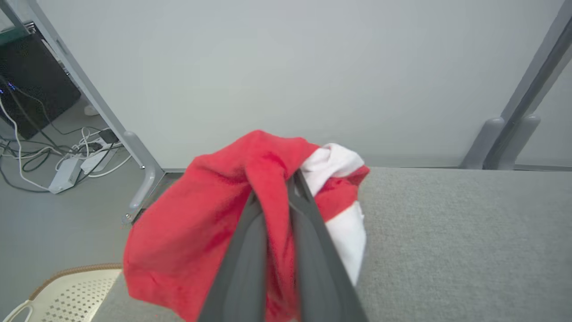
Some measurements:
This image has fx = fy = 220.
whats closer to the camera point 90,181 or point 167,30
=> Point 167,30.
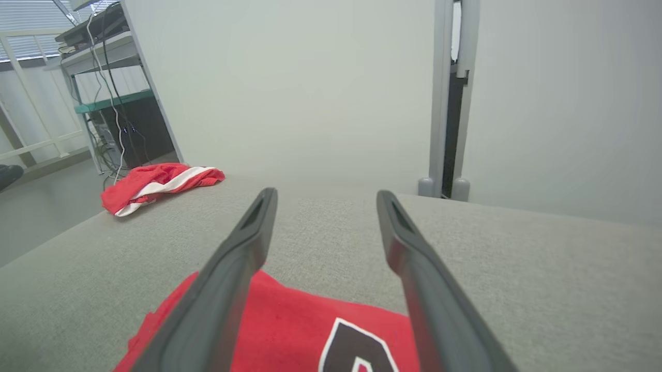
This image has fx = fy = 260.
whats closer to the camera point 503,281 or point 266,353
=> Point 266,353.
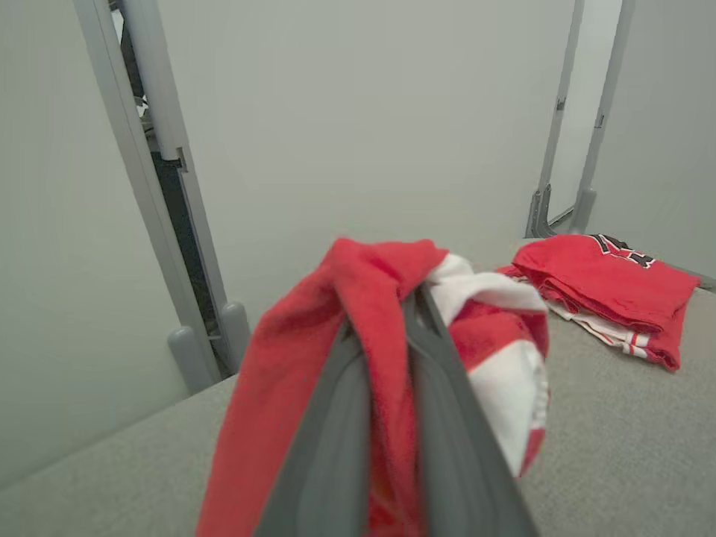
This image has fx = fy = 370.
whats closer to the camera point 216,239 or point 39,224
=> Point 39,224.
